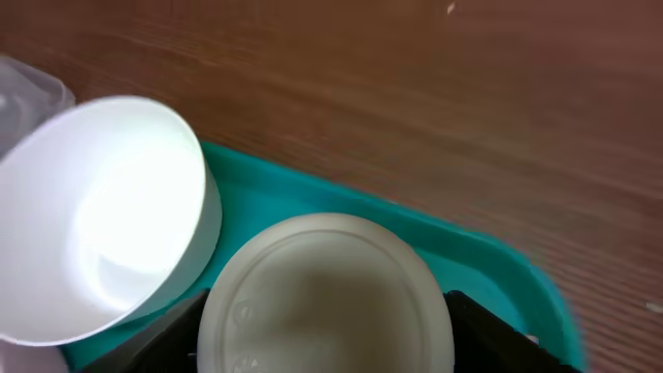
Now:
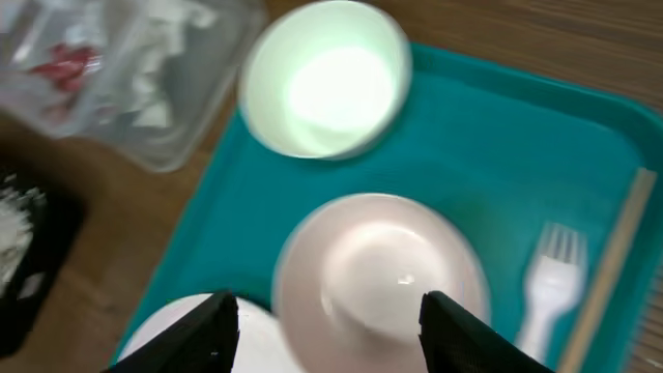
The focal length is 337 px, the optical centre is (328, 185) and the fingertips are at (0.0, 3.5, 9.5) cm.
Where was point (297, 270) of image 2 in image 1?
out of view
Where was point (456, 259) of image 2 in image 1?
out of view
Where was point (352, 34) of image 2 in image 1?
[149, 140]
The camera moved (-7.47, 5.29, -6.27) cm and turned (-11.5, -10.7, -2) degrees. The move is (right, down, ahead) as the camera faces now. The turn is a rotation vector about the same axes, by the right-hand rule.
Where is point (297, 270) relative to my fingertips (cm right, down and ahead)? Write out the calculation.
Same point in image 1: out of view, so can't triangulate
Estimated depth: about 22.8 cm
Right of the camera = (x - centre x) * depth / focal length = (297 - 328) * 22.8 / 337 = -2.1 cm
Down from the camera = (y - centre y) * depth / focal length = (270 - 185) * 22.8 / 337 = 5.8 cm
Offset = (right, down, depth) - fingertips = (-2.1, 5.8, 22.8) - (0.0, 3.5, 9.5) = (-2.1, 2.3, 13.3) cm
Between the fingers? no
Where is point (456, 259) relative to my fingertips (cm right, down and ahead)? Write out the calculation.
Same point in image 1: out of view, so can't triangulate
Estimated depth: about 21.7 cm
Right of the camera = (x - centre x) * depth / focal length = (456 - 328) * 21.7 / 337 = 8.2 cm
Down from the camera = (y - centre y) * depth / focal length = (259 - 185) * 21.7 / 337 = 4.8 cm
Offset = (right, down, depth) - fingertips = (8.2, 4.8, 21.7) - (0.0, 3.5, 9.5) = (8.2, 1.3, 12.2) cm
Between the fingers? no
